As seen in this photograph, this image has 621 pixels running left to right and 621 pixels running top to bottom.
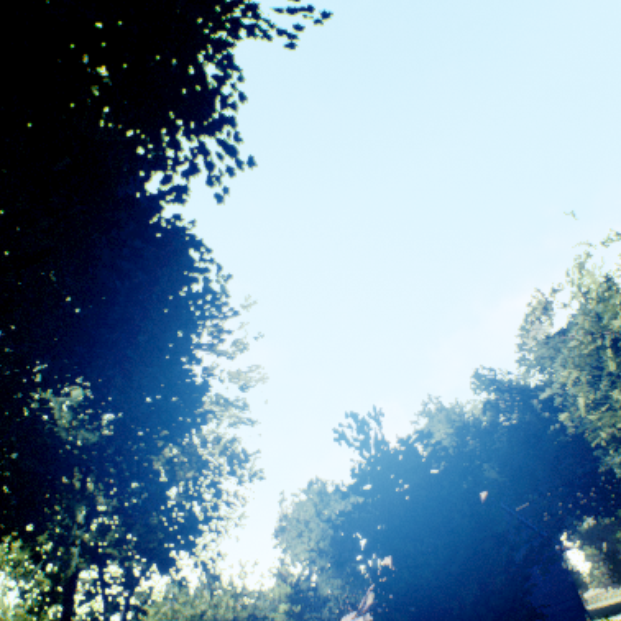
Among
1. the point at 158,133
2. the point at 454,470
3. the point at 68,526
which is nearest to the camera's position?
the point at 158,133

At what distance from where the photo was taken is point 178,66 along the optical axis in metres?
8.65

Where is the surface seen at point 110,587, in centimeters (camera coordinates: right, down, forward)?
(-1093, 1533, 2841)

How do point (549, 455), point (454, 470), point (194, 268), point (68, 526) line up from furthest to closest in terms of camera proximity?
point (549, 455), point (68, 526), point (194, 268), point (454, 470)

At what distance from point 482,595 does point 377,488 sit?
3.43 metres

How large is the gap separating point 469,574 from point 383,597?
1706mm

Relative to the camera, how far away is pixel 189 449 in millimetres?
33410

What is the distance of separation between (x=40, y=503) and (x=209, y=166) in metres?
15.2

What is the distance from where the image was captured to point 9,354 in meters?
16.2

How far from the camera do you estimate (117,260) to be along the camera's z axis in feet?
42.8

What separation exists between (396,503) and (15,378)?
11.0 metres

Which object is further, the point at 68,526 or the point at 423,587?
the point at 68,526

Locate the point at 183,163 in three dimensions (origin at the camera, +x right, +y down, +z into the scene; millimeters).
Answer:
(-2229, -2558, 10068)

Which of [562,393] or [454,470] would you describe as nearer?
[454,470]

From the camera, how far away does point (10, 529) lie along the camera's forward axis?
716 inches

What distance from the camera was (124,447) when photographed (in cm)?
1591

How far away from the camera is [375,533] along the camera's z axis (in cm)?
1162

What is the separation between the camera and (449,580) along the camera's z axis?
9274mm

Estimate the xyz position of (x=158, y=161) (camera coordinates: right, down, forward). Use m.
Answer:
(-2.68, -2.59, 10.15)

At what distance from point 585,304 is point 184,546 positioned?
59064 millimetres

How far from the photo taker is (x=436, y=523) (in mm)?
10187

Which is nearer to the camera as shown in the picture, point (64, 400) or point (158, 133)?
point (158, 133)

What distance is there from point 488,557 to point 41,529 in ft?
52.0
